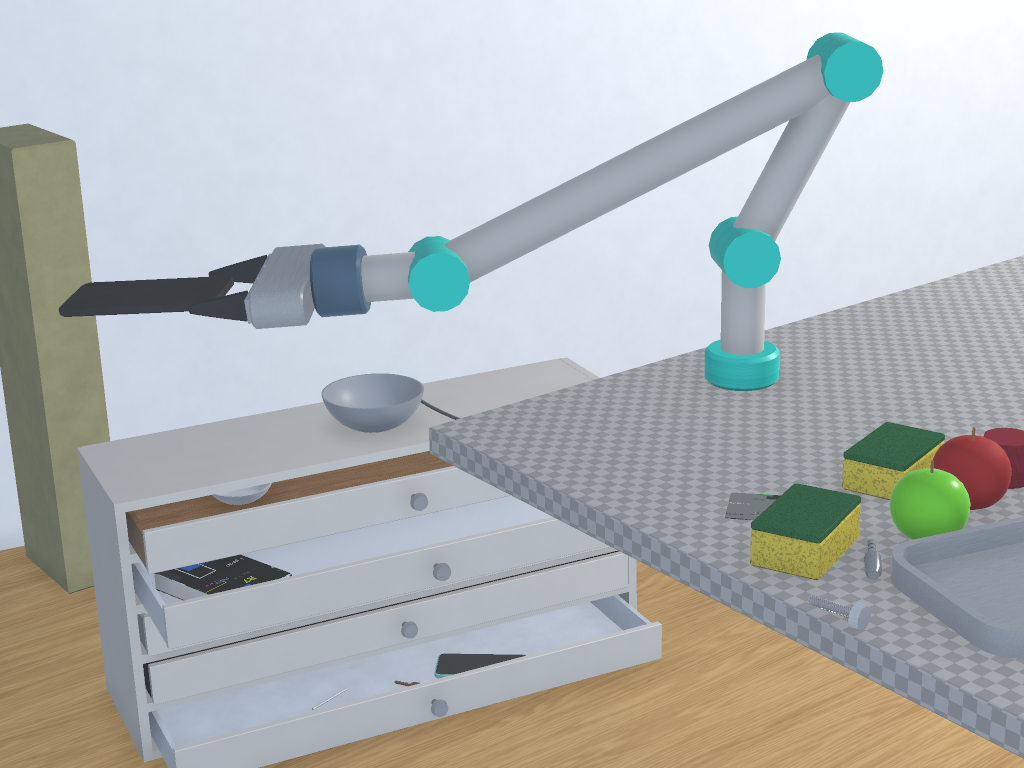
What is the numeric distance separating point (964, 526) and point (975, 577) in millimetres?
65

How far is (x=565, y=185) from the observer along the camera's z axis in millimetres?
1635

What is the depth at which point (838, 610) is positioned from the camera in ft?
4.12

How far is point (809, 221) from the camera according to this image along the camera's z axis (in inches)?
155.34

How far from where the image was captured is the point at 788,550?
4.355ft

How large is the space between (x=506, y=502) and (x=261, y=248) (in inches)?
34.50

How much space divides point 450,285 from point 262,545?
980mm

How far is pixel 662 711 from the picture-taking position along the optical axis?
2696 millimetres

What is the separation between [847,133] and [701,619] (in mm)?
1437

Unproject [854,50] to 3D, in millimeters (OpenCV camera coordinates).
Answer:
(329, -321, 1625)

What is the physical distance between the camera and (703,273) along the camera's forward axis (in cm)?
385.9

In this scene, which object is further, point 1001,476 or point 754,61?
point 754,61

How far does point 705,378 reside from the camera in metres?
1.75

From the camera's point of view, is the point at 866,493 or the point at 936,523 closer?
the point at 936,523

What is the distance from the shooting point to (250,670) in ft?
8.58

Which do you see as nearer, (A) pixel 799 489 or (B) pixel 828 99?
(A) pixel 799 489

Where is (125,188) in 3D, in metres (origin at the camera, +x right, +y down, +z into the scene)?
(-0.737, -0.373, 3.220)
